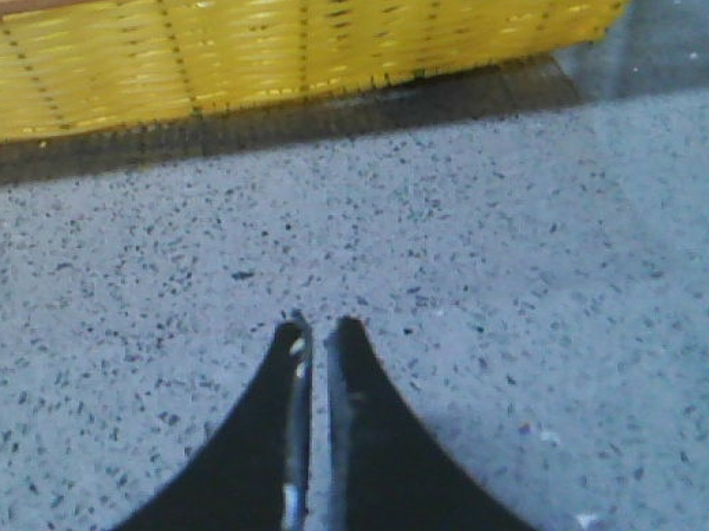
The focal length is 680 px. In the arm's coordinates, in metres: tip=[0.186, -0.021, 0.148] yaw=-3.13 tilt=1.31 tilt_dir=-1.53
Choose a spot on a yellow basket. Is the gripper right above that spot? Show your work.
Yellow basket: pixel (279, 20)
Where the gripper would land: (339, 495)
Gap right in the picture ≈ -0.006 m
Gap up in the picture ≈ 0.123 m
Picture right, in the arm's axes = (cos(yaw), sin(yaw)) = (cos(-3.13), sin(-3.13)) = (-1.000, -0.012)
Picture up, in the arm's axes = (-sin(yaw), cos(yaw)) = (0.012, -1.000)
Move = gap right * picture right + gap up * picture up = -0.006 * (-1.000, -0.012) + 0.123 * (0.012, -1.000) = (0.007, -0.123) m
New position = tip + move = (0.186, -0.021) + (0.007, -0.123) = (0.193, -0.144) m
Distance to move = sqrt(0.007^2 + (-0.123)^2) = 0.123 m
Lined up (within 0.02 m)? 0.123 >= 0.02, so no
